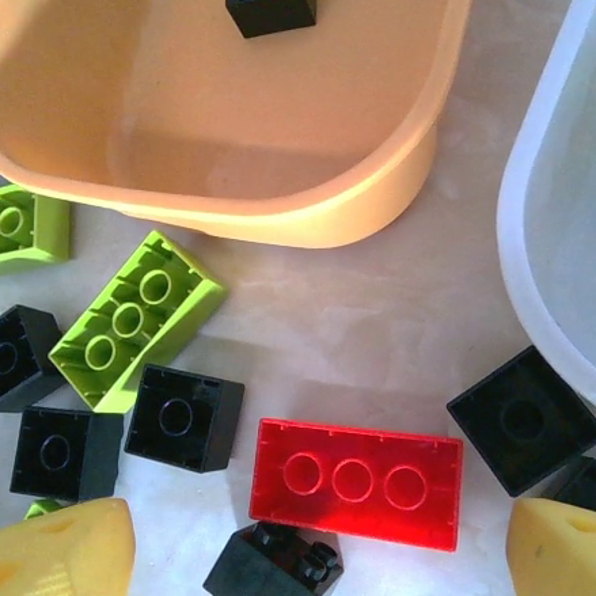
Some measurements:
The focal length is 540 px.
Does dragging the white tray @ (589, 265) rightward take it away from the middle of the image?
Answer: yes
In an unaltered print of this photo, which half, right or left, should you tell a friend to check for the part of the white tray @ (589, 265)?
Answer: right
